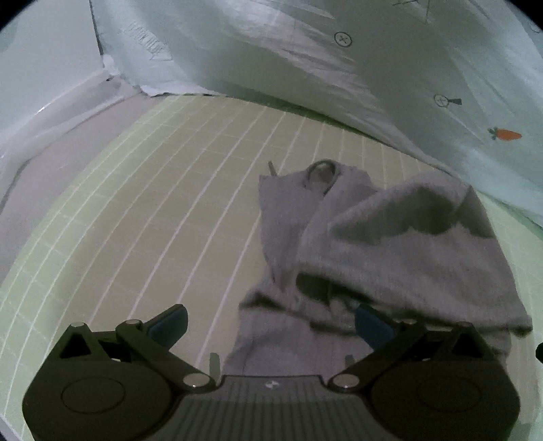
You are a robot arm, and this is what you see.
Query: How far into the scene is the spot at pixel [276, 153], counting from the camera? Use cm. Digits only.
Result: 34
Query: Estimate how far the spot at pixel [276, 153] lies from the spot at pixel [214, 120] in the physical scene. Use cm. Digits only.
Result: 13
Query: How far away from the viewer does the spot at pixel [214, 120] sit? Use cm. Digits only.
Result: 38
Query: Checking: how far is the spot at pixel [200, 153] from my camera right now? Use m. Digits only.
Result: 0.33
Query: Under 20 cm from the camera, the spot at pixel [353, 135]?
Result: No.
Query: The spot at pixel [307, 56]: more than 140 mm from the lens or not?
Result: Yes.
